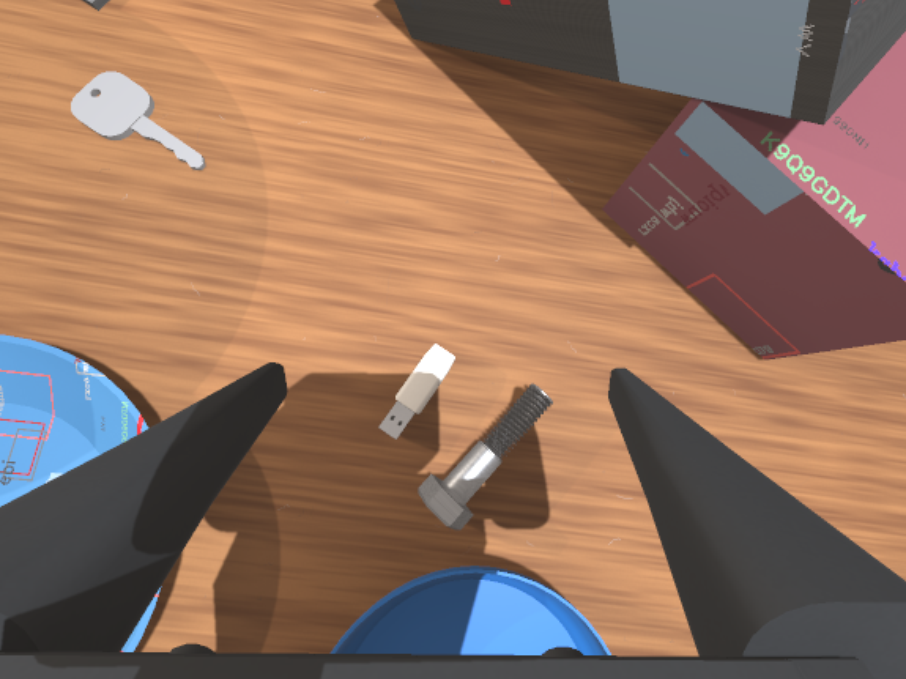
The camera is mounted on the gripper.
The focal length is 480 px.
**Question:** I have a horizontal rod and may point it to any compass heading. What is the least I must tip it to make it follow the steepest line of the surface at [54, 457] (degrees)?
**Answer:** 0°

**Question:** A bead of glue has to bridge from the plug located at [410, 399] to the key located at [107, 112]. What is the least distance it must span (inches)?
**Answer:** 4.8 inches

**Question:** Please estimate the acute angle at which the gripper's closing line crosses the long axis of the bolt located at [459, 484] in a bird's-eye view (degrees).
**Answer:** 48°

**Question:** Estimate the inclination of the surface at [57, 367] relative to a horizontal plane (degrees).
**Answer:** 31°

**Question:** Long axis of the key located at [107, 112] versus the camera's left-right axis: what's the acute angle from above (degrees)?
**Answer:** 35°

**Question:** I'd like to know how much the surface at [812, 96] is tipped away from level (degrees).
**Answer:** 90°

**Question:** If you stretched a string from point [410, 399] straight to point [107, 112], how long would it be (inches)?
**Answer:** 6.8 inches

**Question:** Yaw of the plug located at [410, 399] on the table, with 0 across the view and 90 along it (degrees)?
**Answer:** 55°

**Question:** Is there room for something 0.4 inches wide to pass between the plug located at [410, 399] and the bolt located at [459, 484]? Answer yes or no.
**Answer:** Yes

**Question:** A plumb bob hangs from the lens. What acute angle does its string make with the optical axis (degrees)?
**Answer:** 8°

